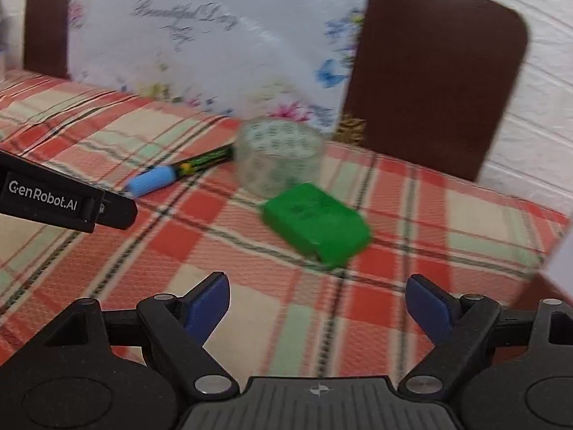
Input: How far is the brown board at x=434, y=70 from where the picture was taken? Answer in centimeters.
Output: 40.8 centimeters
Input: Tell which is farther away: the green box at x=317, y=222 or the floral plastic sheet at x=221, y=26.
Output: The floral plastic sheet
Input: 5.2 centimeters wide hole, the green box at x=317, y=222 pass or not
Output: No
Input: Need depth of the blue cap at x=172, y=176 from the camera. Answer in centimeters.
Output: 30.7 centimeters
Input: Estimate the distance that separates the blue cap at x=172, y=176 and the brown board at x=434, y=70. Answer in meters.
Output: 0.321 meters
